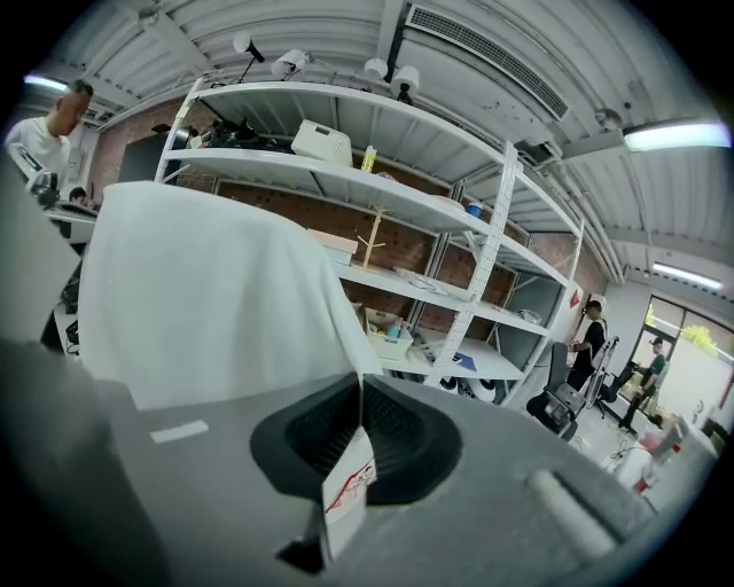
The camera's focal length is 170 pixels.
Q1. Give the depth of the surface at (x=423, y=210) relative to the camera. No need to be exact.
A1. 788 millimetres.

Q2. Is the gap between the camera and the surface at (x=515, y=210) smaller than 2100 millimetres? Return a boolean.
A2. true

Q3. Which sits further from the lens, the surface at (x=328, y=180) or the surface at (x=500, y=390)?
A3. The surface at (x=500, y=390) is further away.

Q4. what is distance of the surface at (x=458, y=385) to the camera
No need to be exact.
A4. 1255 millimetres or so.

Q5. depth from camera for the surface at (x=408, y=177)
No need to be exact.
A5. 1210 millimetres.

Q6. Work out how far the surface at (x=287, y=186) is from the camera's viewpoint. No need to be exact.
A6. 1102 millimetres, roughly.

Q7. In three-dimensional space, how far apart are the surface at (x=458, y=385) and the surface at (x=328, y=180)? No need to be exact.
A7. Close to 1746 millimetres.

